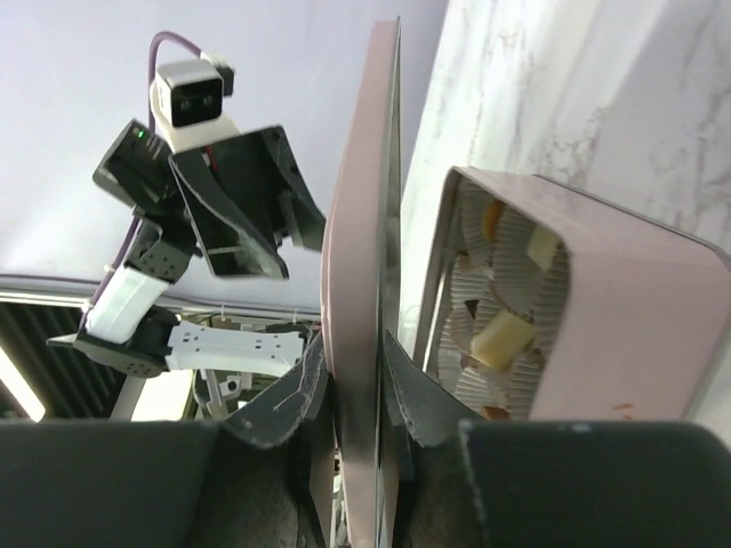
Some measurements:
How far is point 143,248 from me, looking through this camera? Measure in cm. -> 44.7 centimetres.
Where in the image can you see the lid? -> 366,228
